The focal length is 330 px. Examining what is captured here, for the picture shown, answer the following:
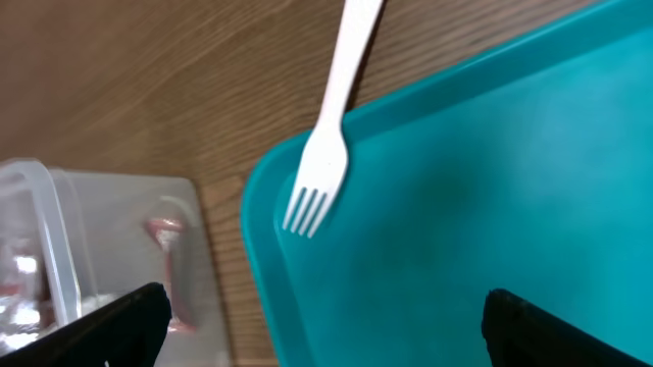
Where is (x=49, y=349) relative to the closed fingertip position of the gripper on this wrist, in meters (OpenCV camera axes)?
(-0.048, -0.004, -0.037)

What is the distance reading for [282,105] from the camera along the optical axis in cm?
20.6

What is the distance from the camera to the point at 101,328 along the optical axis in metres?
0.068

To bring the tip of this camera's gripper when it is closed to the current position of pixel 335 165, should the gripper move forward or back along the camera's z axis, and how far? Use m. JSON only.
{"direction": "forward", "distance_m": 0.073}

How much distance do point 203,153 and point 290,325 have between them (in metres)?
0.131

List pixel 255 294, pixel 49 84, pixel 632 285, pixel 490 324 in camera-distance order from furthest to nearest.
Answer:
pixel 49 84 → pixel 255 294 → pixel 632 285 → pixel 490 324

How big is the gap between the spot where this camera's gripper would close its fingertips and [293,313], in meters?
0.116

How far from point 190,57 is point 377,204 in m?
0.171

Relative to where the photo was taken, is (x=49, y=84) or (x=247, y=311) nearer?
(x=247, y=311)

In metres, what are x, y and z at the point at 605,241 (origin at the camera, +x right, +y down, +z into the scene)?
(0.118, 0.024, 0.139)

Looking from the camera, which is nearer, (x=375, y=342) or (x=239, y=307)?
(x=375, y=342)

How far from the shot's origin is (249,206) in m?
0.199

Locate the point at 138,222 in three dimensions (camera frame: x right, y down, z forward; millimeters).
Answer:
(-104, 21, 182)

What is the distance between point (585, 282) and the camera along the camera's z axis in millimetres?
142

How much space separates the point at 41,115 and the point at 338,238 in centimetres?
32.8

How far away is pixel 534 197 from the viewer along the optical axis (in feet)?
0.489

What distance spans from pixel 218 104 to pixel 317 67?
0.077 meters

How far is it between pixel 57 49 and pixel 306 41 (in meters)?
0.264

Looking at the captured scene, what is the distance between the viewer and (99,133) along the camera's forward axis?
0.283 m

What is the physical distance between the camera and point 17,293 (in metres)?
0.287

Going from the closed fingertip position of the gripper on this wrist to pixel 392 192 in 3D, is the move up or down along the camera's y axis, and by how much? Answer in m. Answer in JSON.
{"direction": "up", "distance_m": 0.030}

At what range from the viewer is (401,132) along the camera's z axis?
0.568ft

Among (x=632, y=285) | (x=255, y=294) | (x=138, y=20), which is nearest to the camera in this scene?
(x=632, y=285)

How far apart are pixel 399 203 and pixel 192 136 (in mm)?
156

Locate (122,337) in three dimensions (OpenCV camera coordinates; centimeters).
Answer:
(-4.7, 3.5, 7.5)

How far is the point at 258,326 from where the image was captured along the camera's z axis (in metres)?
0.221

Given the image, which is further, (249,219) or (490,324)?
(249,219)
